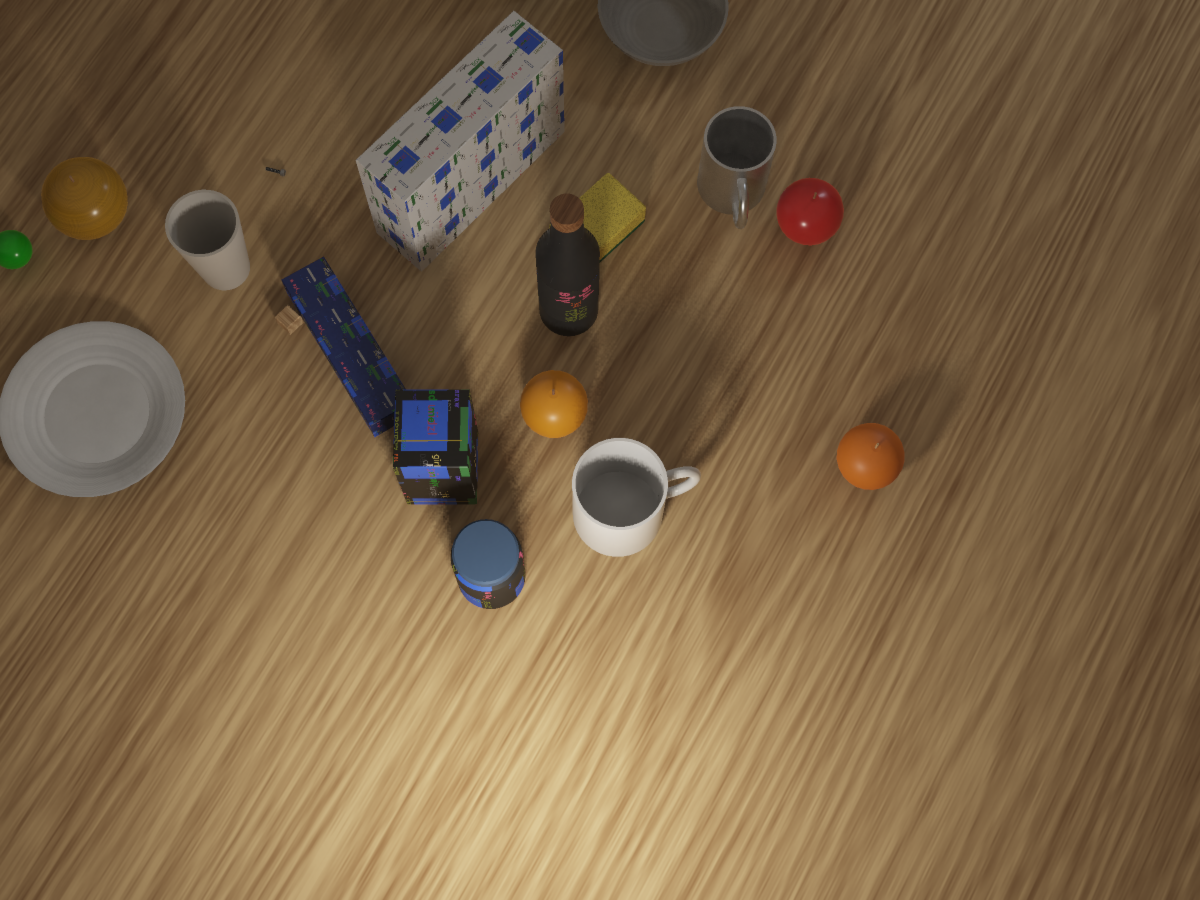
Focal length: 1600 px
Using depth, how far is the box at (436, 446) from the block at (289, 319) in metres? Just the number.

0.26

Measure how far the jar at (488, 564) and pixel (981, 485) are from each other. Answer in metres. Just the number.

0.50

Estimate the real-world distance between pixel (967, 241) and pixel (457, 479). Answer in metres. Just the number.

0.59

Depth to pixel (659, 473), please. Answer in metres. Just the number.

1.48

Report the depth value at the box at (436, 446). Answer in metres. Just the number.

1.44

If I'm looking through this camera, how far away is the jar at (488, 564) in metres? Just the number.

1.43

Given 2 m, is the block at (289, 319) nearer the camera than that? True or false?

True

